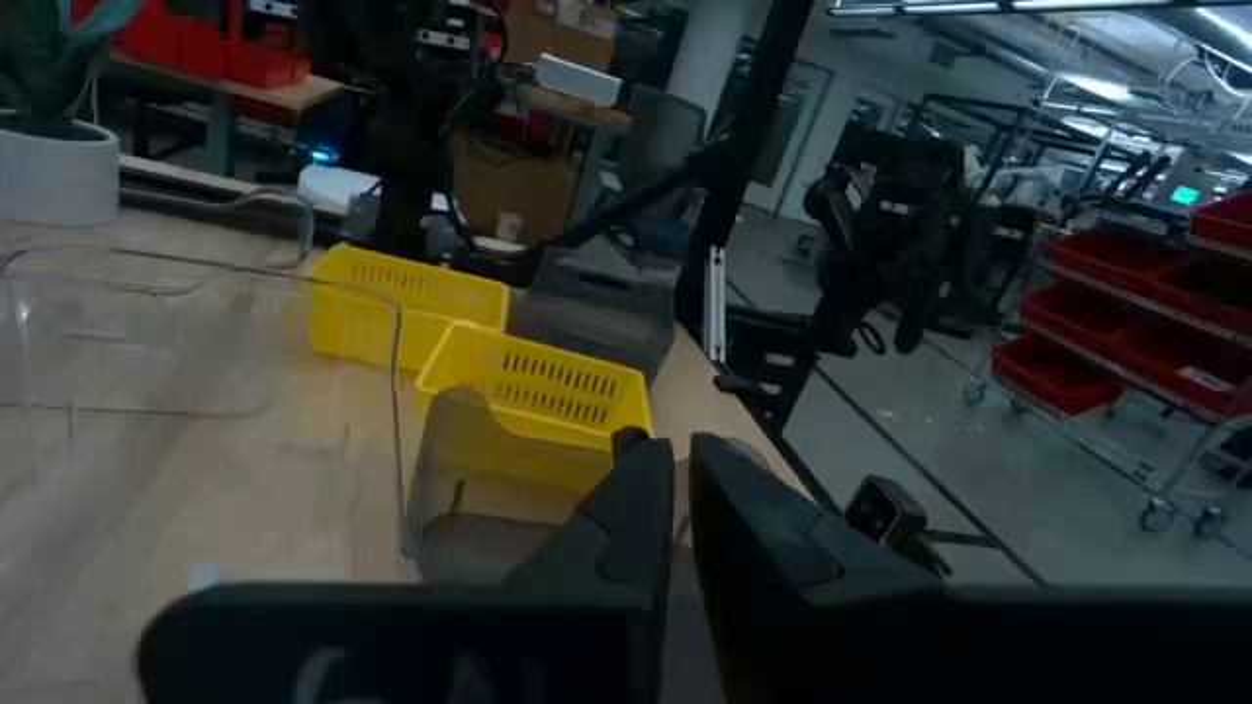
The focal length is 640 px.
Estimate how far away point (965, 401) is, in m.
3.492
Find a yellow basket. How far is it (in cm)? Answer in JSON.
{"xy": [441, 294], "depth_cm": 58.7}
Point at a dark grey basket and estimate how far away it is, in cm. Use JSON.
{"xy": [589, 311], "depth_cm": 72.9}
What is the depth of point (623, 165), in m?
2.709
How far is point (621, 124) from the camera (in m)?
2.167
